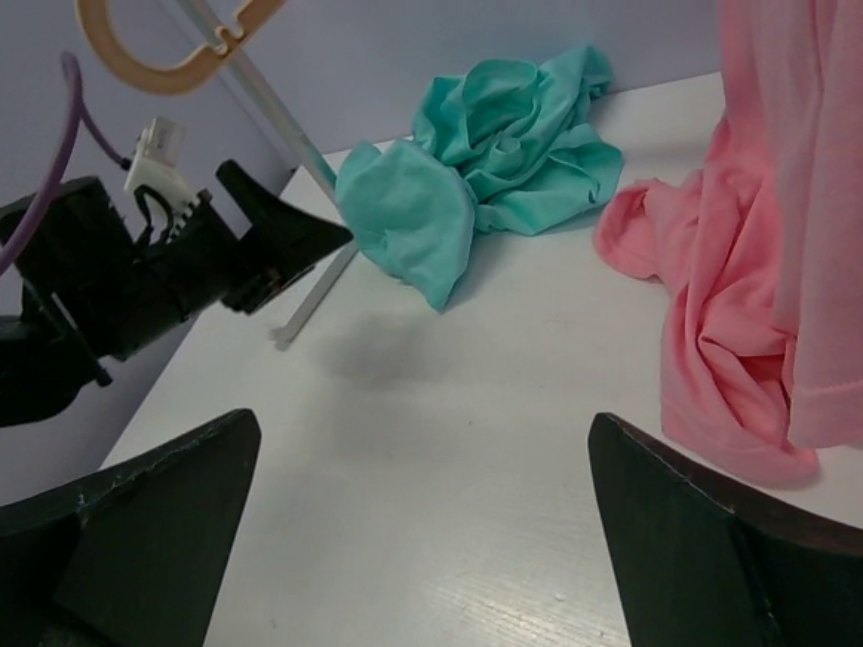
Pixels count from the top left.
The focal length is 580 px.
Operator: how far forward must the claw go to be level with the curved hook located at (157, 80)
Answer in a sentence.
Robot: To be level with the curved hook located at (157, 80), the gripper must still advance 26.5 cm.
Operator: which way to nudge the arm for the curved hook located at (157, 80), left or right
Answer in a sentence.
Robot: Relative to my fingers, the curved hook located at (157, 80) is on my left.
